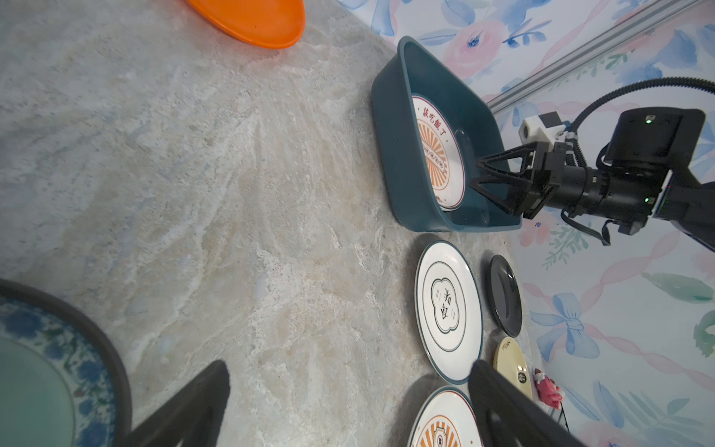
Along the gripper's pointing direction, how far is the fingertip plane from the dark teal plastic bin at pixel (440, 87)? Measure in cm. 41.3 cm.
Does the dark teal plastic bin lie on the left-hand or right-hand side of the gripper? Right.
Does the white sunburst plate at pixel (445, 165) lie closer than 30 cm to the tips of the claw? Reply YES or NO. NO.
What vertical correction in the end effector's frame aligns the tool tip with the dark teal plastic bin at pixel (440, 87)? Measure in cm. 9.5 cm up.
